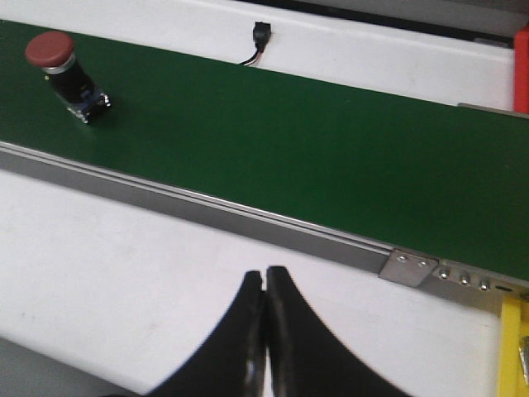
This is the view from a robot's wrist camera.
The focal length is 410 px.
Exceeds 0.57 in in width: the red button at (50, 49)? Yes.
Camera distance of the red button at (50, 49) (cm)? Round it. 31 cm.
